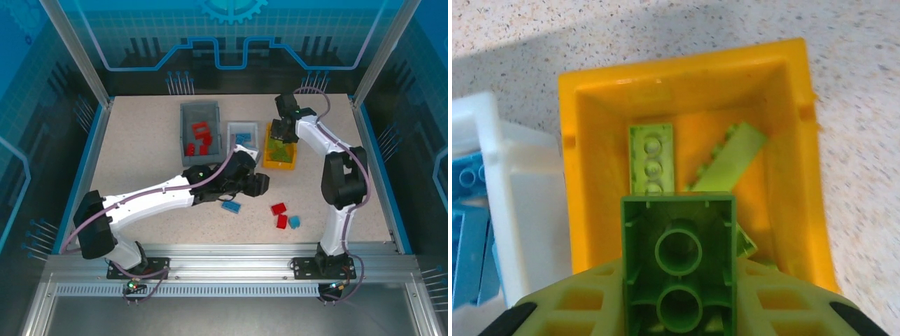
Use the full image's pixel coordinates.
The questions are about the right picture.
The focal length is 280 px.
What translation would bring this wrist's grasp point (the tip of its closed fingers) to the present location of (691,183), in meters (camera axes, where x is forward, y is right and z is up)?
(0.107, 0.009, 0.026)

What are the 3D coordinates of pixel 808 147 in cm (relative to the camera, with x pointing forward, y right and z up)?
(12.1, 5.8, 1.0)

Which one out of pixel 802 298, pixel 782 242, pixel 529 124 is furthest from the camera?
pixel 529 124

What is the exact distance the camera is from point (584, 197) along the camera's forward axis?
5.23 inches

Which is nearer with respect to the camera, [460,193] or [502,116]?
[460,193]

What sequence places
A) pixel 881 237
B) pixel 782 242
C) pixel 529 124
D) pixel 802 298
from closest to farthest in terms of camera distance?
pixel 802 298
pixel 782 242
pixel 881 237
pixel 529 124

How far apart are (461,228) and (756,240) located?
7.57 inches

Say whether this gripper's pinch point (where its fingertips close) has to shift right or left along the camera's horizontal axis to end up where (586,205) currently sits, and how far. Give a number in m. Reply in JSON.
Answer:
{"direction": "left", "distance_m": 0.045}

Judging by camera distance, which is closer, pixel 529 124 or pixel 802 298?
pixel 802 298

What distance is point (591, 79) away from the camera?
0.132 meters

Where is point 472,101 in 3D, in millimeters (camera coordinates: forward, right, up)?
(139, -105, 36)

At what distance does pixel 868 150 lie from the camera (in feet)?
0.623

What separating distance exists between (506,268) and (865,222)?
8.77 inches

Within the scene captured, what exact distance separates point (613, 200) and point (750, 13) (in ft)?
0.554

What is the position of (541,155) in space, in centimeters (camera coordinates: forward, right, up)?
(16.6, -8.2, 1.0)

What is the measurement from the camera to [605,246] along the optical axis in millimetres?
149

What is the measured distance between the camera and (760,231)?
19.3 centimetres

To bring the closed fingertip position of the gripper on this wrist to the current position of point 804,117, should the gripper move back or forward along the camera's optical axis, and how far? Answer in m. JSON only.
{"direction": "forward", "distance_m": 0.028}

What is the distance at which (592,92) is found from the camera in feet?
0.448

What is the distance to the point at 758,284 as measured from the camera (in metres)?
0.071

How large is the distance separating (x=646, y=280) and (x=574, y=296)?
1.9cm

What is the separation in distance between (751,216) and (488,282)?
0.644 ft

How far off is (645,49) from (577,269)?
0.539 feet

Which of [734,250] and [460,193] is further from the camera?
[460,193]

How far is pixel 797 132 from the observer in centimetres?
12.2

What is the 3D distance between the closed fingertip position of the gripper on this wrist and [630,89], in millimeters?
91

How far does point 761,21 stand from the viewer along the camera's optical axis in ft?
0.662
